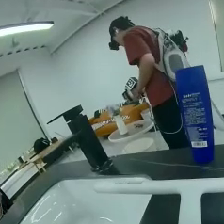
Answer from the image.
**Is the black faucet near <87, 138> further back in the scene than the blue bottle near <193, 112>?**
Yes

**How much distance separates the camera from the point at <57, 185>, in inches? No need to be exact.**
20 inches or so.

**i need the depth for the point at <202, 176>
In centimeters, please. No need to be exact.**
The point at <202, 176> sits about 20 centimeters away.

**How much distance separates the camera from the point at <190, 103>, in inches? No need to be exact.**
About 8 inches.

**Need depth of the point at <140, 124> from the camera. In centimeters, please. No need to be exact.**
198 centimeters, roughly.

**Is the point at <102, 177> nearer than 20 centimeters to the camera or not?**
No

